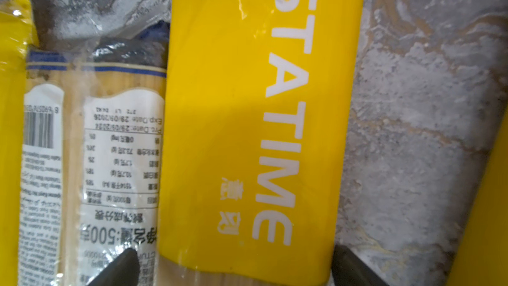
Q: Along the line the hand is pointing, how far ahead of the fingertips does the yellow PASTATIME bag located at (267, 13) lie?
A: 30 mm
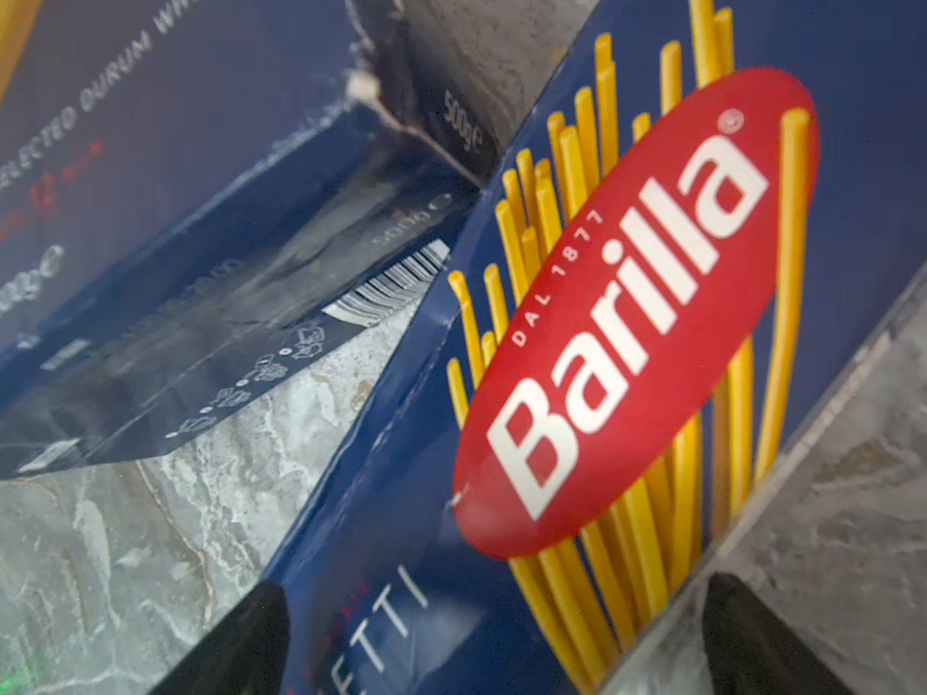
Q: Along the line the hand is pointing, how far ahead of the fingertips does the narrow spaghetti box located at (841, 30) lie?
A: 21 mm
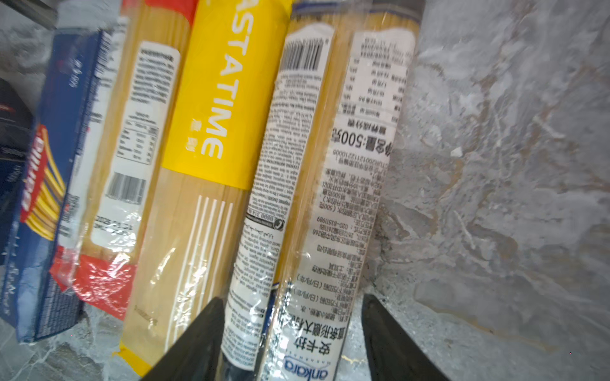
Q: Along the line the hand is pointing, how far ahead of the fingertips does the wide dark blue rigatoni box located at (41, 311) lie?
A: 61 mm
